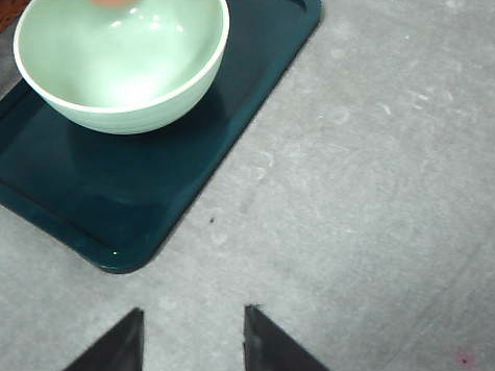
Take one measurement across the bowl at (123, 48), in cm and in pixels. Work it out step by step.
Actual size ≈ 12.4 cm
Opposite edges: (21, 74), (228, 32)
Size in pixels = √((228 - 21)² + (74 - 32)²) = 211 px
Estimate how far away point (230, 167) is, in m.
0.315
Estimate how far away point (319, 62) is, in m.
0.348
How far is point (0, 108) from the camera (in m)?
0.345
